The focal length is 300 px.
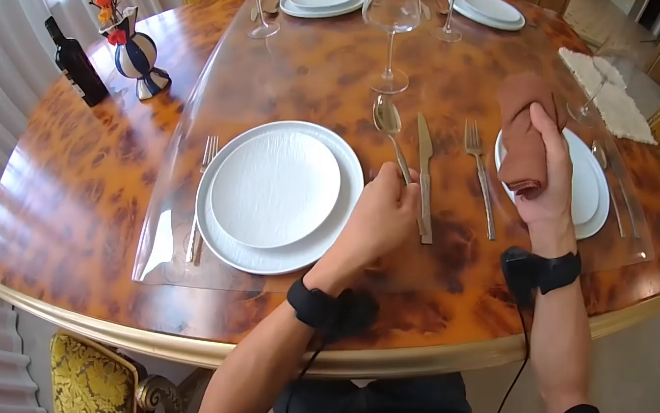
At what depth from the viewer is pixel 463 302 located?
32.9 centimetres

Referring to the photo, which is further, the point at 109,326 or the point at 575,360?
the point at 109,326

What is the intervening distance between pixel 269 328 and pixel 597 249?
0.47 metres

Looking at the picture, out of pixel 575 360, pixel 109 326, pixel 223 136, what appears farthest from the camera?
pixel 223 136

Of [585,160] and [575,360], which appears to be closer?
[575,360]

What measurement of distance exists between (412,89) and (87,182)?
2.176 feet

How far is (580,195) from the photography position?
337 mm

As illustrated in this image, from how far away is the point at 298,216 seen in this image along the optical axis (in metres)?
0.37

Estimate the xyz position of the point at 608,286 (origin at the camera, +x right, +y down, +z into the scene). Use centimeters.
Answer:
(42.3, 11.7, 29.9)

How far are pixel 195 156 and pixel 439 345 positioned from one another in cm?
46.3

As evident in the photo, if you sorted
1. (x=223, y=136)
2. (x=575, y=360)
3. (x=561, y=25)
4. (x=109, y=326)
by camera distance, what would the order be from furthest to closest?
(x=561, y=25), (x=223, y=136), (x=109, y=326), (x=575, y=360)

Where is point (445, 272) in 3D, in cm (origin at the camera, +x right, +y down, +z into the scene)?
(14.2, 8.1, 34.8)

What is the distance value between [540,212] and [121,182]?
635mm

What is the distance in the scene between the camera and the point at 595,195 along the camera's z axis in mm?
342

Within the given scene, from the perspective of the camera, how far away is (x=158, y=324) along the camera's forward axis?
344 millimetres

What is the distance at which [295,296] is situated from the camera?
0.26m

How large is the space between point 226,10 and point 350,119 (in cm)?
62.5

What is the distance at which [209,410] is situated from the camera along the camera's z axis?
0.814 ft

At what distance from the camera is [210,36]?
66.1 centimetres

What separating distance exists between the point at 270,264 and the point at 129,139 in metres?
0.43

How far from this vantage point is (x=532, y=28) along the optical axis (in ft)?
2.14

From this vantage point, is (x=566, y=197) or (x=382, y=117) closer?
(x=566, y=197)

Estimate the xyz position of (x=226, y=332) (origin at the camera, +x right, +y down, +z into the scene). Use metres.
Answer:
(-0.133, 0.155, 0.341)
